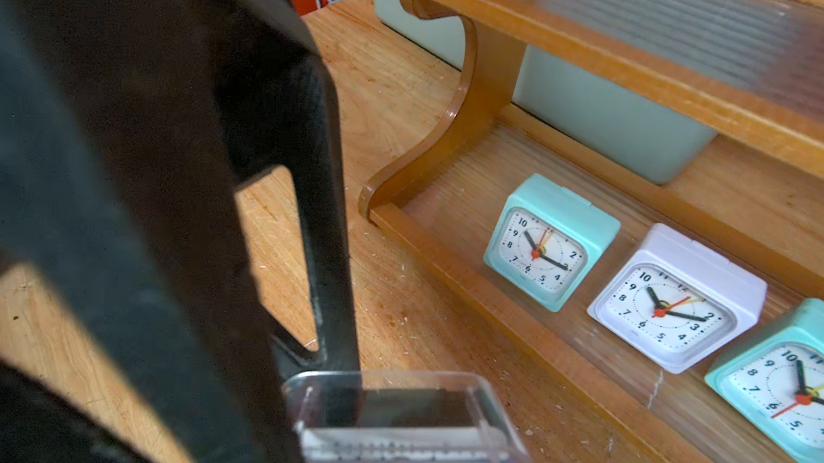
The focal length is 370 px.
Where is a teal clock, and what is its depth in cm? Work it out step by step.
Location: (551, 238)
Edges: (504, 207), (589, 269)
Apparent span = √((589 - 504)² + (269 - 207)²) = 105 px
Actual span ≈ 5.9 cm
Distance from the camera = focal length × actual span / apparent span = 370 × 5.9 / 105 = 20.8 cm
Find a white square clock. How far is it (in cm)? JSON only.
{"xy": [682, 299], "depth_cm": 19.8}
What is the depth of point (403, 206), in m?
0.321
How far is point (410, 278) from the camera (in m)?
0.286
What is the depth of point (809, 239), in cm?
29.9
